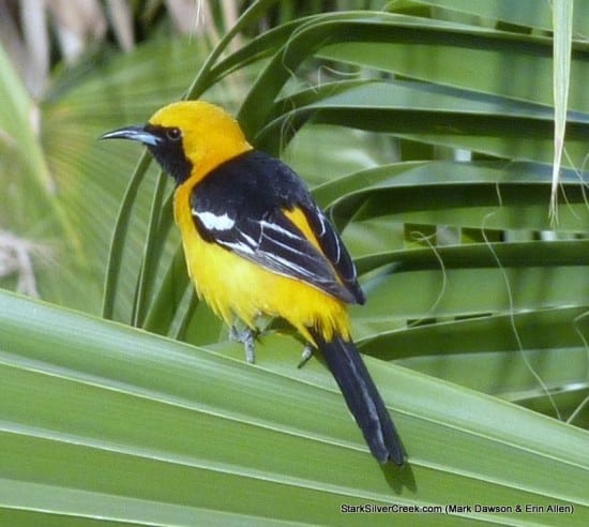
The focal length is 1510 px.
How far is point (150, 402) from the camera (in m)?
0.366
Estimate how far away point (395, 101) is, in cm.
46.9
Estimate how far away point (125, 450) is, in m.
0.363
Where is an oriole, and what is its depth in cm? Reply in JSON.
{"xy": [262, 249], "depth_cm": 55.4}
